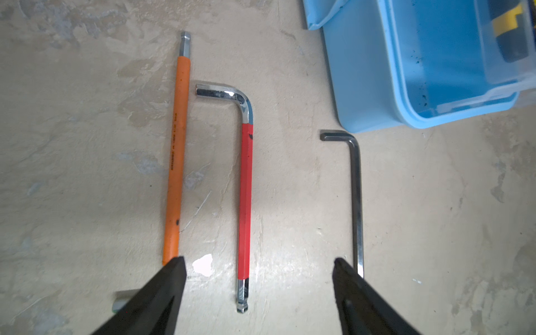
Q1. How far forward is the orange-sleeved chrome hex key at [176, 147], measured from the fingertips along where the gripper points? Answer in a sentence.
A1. The approach-axis offset between the TCP and the orange-sleeved chrome hex key at [176, 147] is 7.9 centimeters.

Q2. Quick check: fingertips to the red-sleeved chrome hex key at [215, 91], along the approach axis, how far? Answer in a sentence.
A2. In the pointing direction, the distance still to close between the jaws and the red-sleeved chrome hex key at [215, 91] is 10.9 centimeters.

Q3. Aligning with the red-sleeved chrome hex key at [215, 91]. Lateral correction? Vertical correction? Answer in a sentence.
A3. Lining the jaws up with the red-sleeved chrome hex key at [215, 91] requires a translation of 3.4 centimeters left and 6.6 centimeters up.

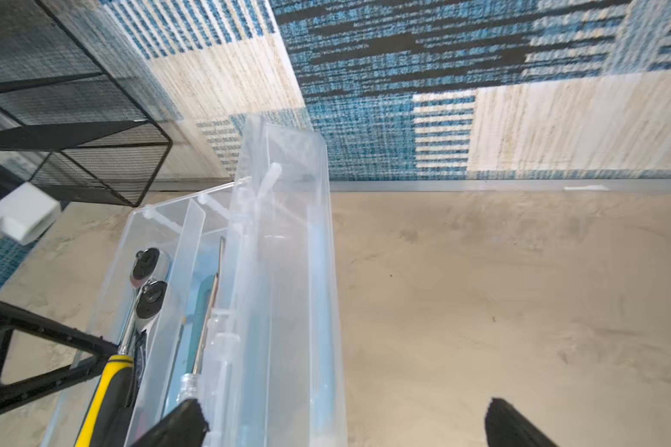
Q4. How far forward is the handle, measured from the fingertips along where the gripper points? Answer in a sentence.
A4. The approach-axis offset between the TCP and the handle is 5.8 centimeters.

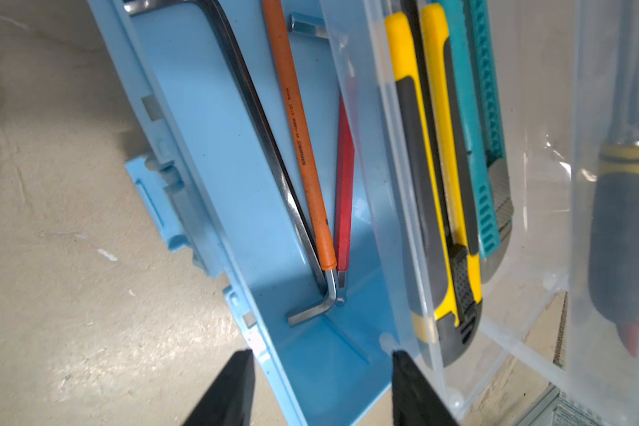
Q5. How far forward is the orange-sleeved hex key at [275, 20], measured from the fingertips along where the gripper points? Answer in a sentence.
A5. The approach-axis offset between the TCP and the orange-sleeved hex key at [275, 20] is 13.1 centimeters.

